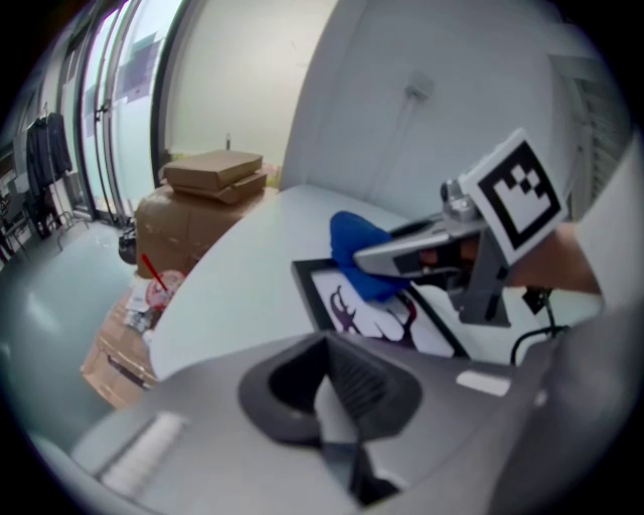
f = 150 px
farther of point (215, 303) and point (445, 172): point (445, 172)
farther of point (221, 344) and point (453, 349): point (453, 349)
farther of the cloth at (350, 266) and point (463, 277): the cloth at (350, 266)
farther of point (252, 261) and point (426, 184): point (426, 184)
